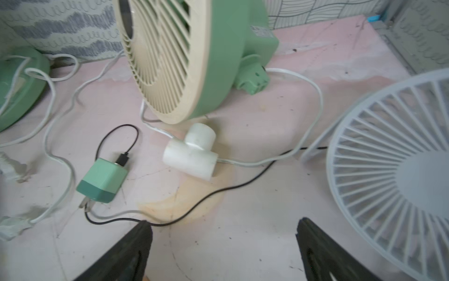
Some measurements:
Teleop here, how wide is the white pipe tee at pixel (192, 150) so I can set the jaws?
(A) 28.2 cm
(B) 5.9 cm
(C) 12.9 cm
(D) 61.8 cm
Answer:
(B) 5.9 cm
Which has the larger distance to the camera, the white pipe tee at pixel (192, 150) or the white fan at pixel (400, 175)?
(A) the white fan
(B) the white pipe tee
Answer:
(B) the white pipe tee
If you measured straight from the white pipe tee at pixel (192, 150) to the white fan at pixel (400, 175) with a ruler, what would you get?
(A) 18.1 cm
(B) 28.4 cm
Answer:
(A) 18.1 cm
